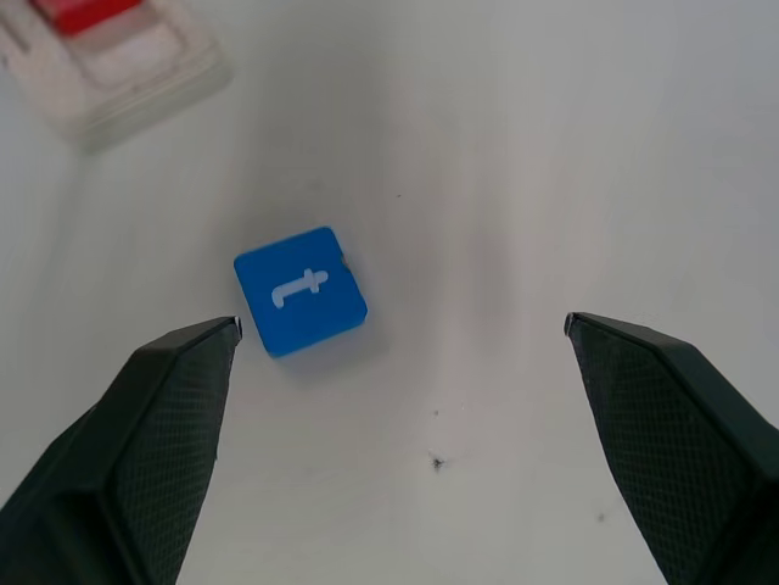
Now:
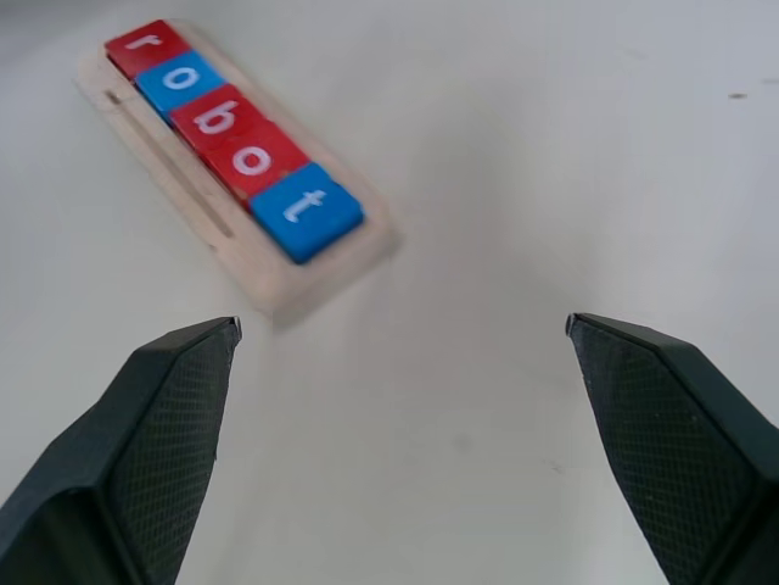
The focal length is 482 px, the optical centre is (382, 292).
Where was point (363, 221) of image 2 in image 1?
moved
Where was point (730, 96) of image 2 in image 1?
out of view
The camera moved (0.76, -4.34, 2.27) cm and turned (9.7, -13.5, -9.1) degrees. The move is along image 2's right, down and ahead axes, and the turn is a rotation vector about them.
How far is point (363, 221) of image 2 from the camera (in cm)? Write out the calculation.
Match in image 1: it moved, so can't triangulate
Depth by eye ≈ 17.7 cm
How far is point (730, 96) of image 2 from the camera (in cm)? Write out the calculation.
Match in image 1: out of view, so can't triangulate
Depth by eye ≈ 22.0 cm
